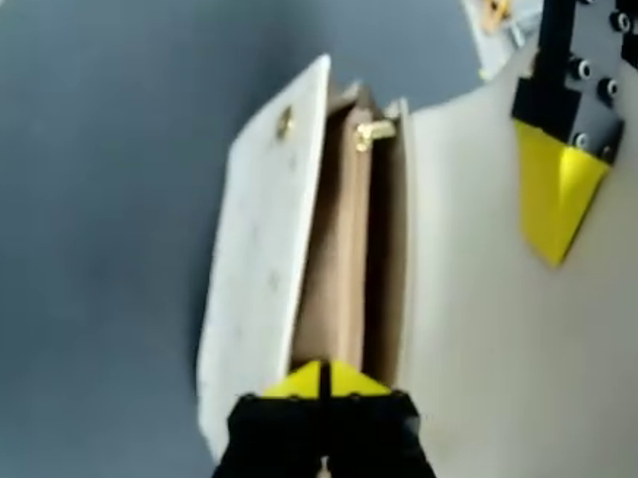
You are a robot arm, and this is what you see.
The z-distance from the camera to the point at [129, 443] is 16.5 cm.
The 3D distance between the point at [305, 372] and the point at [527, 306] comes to 8.1 cm.
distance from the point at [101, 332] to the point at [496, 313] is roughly 22.8 cm
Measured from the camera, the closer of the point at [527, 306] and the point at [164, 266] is the point at [527, 306].
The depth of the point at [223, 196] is 21.9 cm.
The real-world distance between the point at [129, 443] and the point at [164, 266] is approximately 14.3 cm.
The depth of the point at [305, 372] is 10.5 cm.
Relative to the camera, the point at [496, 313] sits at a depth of 9.5 cm.
